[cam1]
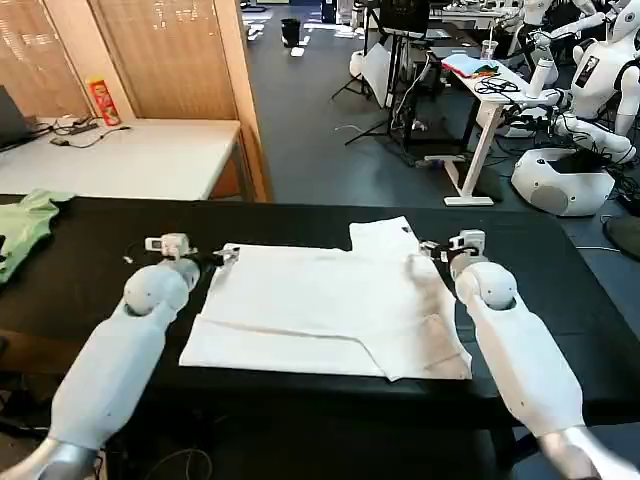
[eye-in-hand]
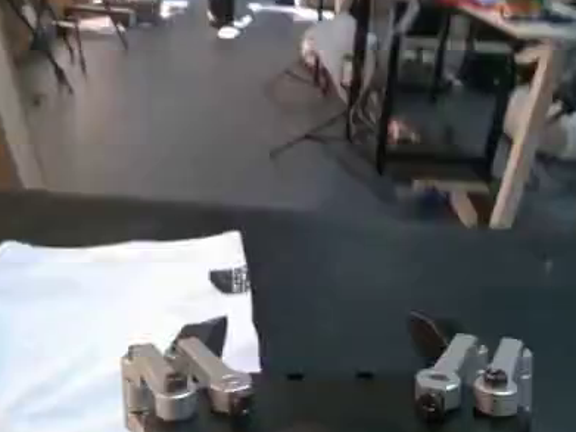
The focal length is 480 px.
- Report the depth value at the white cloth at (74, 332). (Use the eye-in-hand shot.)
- ~29.7 cm
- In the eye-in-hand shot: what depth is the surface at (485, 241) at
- ~39.5 cm
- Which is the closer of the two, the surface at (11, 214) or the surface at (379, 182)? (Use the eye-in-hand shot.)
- The surface at (11, 214)
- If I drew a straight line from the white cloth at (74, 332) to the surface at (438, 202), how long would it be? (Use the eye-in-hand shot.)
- ~207.1 cm
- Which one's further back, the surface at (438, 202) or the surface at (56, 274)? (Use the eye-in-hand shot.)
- The surface at (438, 202)
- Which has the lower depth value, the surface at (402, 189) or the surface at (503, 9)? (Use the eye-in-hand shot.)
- The surface at (503, 9)
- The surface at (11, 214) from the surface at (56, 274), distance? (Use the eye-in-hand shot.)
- ~10.6 cm
